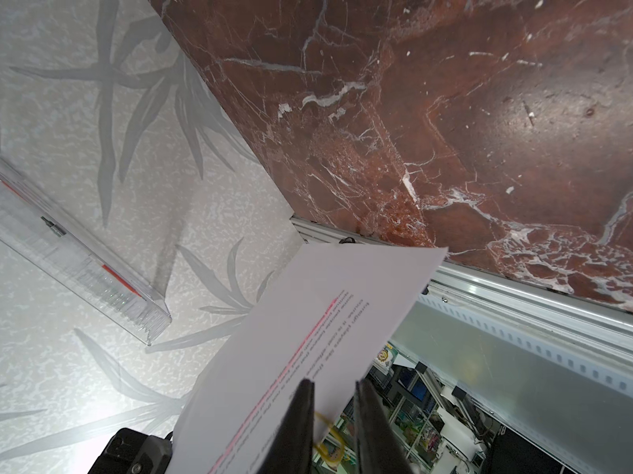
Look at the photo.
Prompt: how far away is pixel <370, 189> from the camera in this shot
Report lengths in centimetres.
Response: 36.9 centimetres

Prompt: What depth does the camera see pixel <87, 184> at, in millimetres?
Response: 518 millimetres

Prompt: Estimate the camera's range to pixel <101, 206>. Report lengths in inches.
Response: 21.0 inches

